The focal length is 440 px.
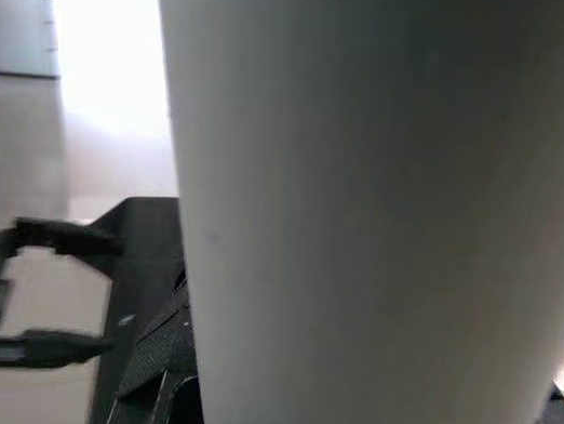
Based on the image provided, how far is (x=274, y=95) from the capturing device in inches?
1.83

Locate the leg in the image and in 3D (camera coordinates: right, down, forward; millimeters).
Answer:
(384, 212), at (11, 0, 48)

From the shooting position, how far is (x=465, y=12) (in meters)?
0.040

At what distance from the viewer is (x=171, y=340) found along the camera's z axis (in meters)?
0.069

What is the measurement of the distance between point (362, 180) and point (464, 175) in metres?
0.010

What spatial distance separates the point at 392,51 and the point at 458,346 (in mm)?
35

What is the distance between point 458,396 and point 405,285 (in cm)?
2.0

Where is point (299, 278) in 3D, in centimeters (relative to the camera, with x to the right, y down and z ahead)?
(0.2, 0.8, 5.3)

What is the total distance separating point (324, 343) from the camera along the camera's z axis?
55mm

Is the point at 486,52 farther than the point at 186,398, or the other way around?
the point at 186,398

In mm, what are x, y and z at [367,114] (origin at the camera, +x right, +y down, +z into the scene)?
(9, -10, 44)

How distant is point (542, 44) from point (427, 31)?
0.037 feet

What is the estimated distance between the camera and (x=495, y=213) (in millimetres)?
47

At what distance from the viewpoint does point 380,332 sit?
5.3 cm

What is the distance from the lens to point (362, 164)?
1.82 inches

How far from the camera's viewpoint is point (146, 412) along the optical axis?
63 mm

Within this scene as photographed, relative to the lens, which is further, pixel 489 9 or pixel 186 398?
pixel 186 398
